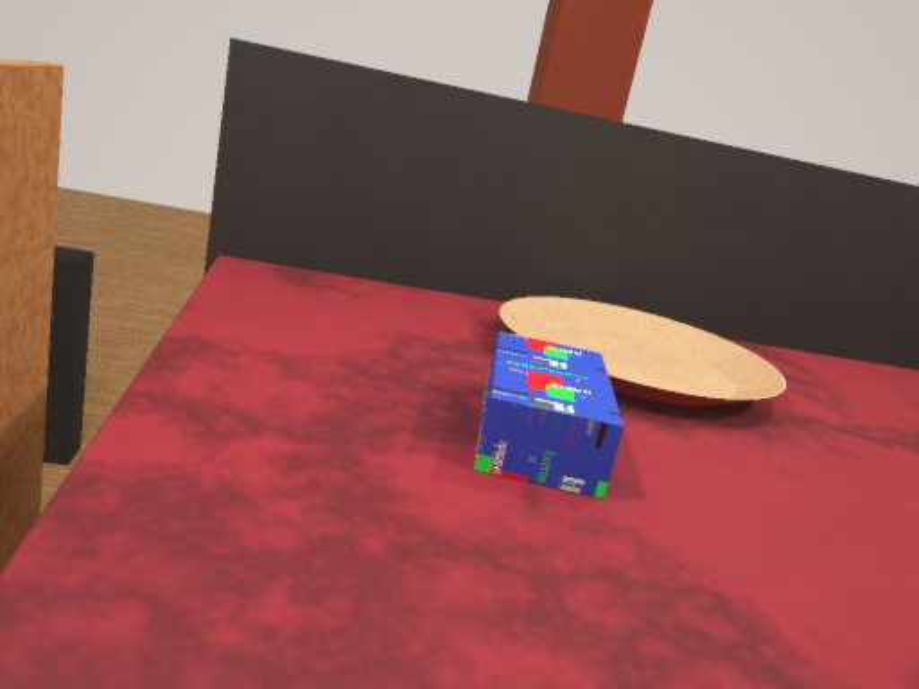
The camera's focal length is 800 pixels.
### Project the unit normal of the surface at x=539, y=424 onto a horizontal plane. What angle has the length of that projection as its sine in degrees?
90

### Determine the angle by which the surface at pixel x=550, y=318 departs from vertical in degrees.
62

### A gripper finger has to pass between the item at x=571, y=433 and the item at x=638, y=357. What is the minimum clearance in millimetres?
26

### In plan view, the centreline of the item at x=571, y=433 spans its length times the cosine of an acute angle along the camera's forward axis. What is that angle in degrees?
1

